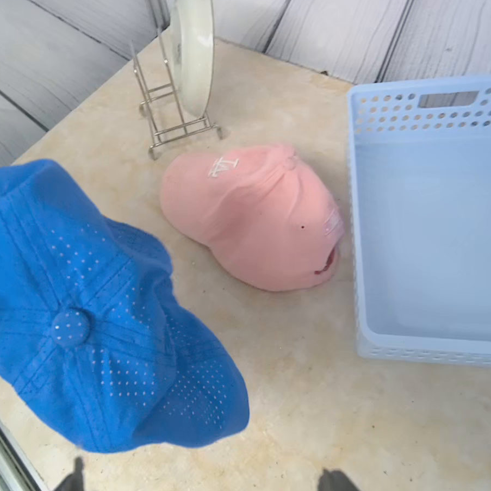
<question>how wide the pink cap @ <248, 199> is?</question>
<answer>0.219 m.</answer>
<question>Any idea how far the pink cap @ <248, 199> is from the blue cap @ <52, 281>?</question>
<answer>0.311 m.</answer>
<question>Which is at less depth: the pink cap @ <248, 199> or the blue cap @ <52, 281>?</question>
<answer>The blue cap.</answer>
